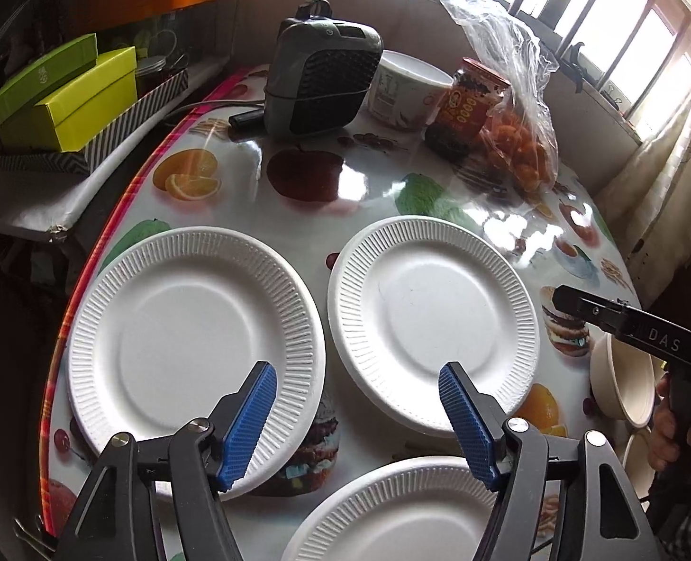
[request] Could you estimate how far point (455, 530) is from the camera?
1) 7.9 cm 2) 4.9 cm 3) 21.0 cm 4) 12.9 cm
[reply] 4) 12.9 cm
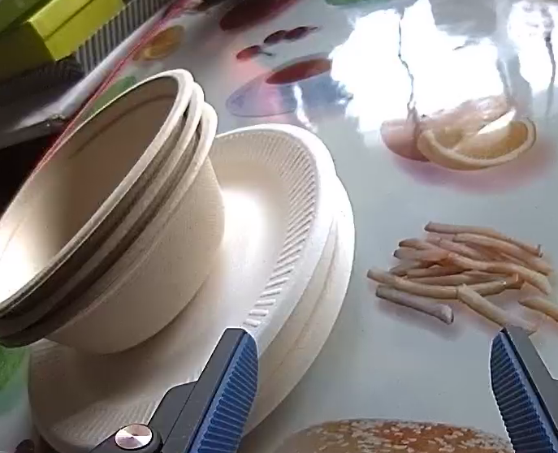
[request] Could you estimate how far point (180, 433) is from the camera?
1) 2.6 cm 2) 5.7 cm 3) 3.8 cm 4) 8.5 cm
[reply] 4) 8.5 cm
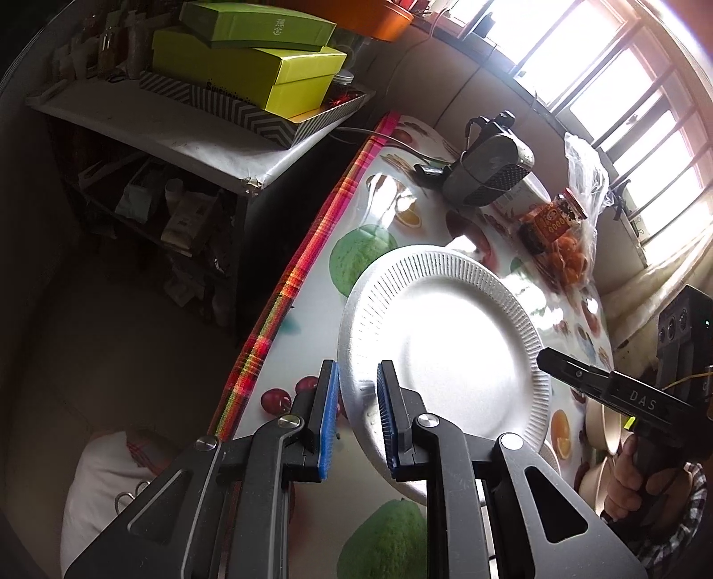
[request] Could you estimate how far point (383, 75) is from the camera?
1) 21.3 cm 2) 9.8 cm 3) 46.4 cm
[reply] 3) 46.4 cm
